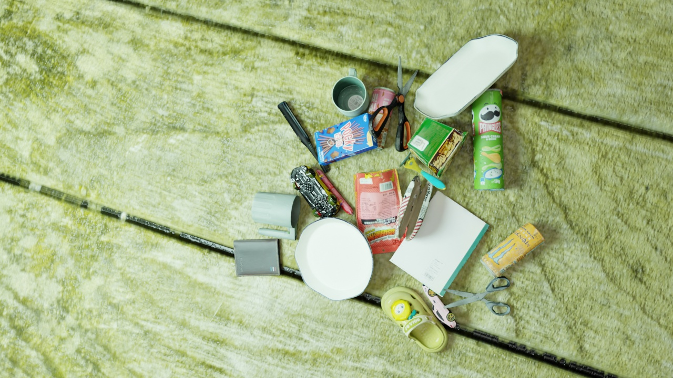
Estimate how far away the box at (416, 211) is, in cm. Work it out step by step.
Opposite edges: (419, 177), (396, 238)
Physical size across the view ≈ 15.5 cm
Apparent size = √((419 - 396)² + (238 - 177)²) = 65 px
Focal length ≈ 480 px
Depth = focal length × physical size / apparent size = 480 × 15.5 / 65 = 114.5 cm
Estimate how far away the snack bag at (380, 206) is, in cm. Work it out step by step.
Opposite edges: (376, 171), (380, 253)
Physical size across the view ≈ 20.1 cm
Apparent size = √((380 - 376)² + (253 - 171)²) = 82 px
Depth = focal length × physical size / apparent size = 480 × 20.1 / 82 = 117.7 cm
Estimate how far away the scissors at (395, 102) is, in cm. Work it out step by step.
Opposite edges: (400, 57), (403, 151)
Physical size across the view ≈ 22.7 cm
Apparent size = √((403 - 400)² + (151 - 57)²) = 94 px
Depth = focal length × physical size / apparent size = 480 × 22.7 / 94 = 115.9 cm
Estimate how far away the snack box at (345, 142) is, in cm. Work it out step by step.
Opposite edges: (315, 146), (371, 128)
Physical size across the view ≈ 14.3 cm
Apparent size = √((371 - 315)² + (146 - 128)²) = 59 px
Depth = focal length × physical size / apparent size = 480 × 14.3 / 59 = 116.3 cm
